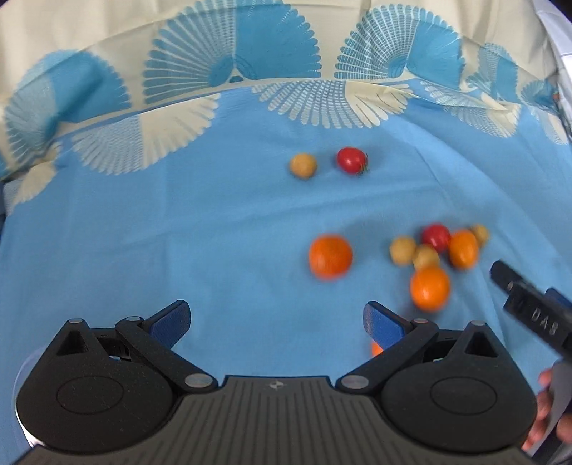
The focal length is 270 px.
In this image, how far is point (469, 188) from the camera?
0.858 feet

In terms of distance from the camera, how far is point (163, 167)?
294mm

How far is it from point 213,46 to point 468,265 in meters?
0.415

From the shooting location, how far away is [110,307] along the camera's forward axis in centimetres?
21.8

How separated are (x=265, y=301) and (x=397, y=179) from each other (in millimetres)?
197

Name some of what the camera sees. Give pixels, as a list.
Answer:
- small orange fruit (375, 349)

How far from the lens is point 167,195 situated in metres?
0.275

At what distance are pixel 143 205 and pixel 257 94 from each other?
0.211 meters

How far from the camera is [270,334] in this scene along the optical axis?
8.15 inches

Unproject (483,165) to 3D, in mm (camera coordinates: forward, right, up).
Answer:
(286, 293, 106)

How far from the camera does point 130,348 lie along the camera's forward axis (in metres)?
0.074

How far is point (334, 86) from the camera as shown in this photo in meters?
0.336

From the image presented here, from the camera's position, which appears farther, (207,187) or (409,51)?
(409,51)

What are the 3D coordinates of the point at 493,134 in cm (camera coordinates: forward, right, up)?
(32.1, 37.1, 18.2)

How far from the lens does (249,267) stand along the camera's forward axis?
0.236 metres

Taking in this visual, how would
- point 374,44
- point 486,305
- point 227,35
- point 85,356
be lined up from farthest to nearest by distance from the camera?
point 374,44 > point 227,35 > point 486,305 > point 85,356

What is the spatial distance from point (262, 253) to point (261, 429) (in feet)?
0.652

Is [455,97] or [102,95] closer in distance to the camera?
[102,95]
